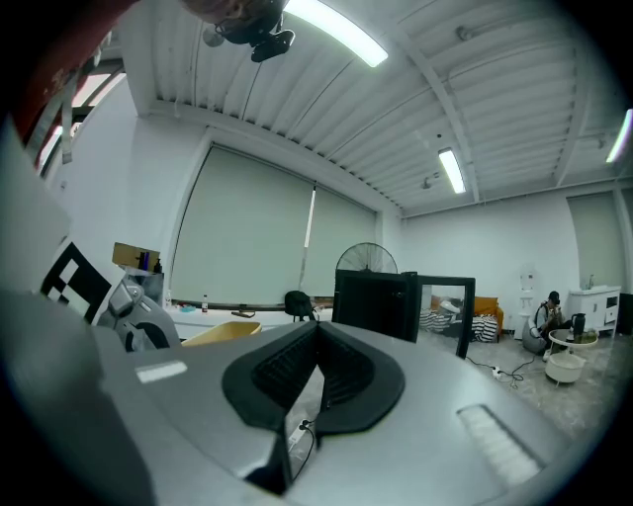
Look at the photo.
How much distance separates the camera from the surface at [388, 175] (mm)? About 2462 mm.
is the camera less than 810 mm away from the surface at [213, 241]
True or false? False.
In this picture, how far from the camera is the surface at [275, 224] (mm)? About 2085 mm.
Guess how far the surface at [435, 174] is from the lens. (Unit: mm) About 2103 mm.
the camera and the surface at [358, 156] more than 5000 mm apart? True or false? False.
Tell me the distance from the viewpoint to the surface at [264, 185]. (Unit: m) About 1.998 m.
